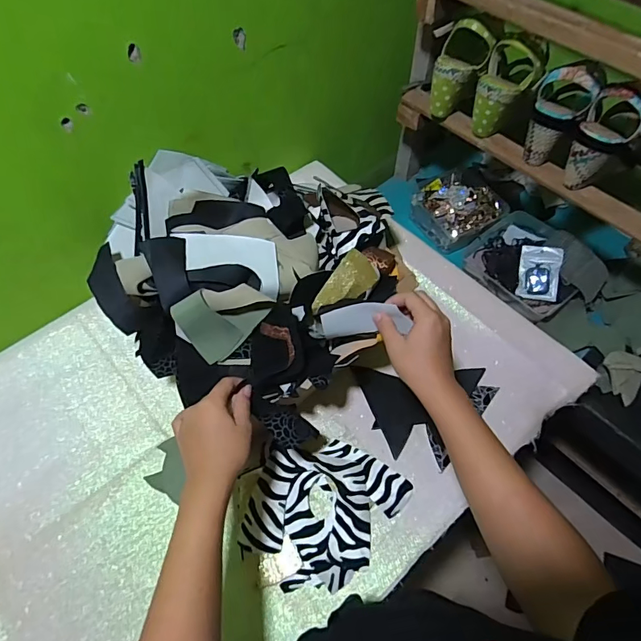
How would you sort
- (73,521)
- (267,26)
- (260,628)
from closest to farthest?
(260,628), (73,521), (267,26)

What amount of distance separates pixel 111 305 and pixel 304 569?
0.385 meters

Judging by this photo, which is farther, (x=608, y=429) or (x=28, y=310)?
(x=608, y=429)

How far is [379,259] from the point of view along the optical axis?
571mm

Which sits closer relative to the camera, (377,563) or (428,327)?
(428,327)

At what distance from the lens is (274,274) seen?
20.70 inches

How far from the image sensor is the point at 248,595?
50.0cm

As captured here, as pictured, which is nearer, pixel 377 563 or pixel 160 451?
pixel 377 563

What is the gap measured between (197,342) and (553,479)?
1.209 meters

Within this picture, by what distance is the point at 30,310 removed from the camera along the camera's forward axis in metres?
0.619

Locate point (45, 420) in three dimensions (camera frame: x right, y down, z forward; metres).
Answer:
(-0.381, 0.138, 0.609)

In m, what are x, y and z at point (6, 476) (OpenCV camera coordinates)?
(-0.406, 0.202, 0.570)

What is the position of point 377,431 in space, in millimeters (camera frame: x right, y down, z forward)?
(78, 151, 593)

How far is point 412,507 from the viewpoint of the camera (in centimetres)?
54.8

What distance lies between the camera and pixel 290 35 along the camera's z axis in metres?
0.632

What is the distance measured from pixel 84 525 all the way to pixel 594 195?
2.772 feet

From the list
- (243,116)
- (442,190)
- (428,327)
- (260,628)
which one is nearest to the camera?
(428,327)

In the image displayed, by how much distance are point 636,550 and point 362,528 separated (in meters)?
1.050

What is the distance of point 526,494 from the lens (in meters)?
0.374

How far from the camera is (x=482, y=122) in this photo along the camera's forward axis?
27.03 inches

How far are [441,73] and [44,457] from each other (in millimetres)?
798

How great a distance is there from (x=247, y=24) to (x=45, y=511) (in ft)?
2.216

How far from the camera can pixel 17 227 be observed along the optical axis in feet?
1.818
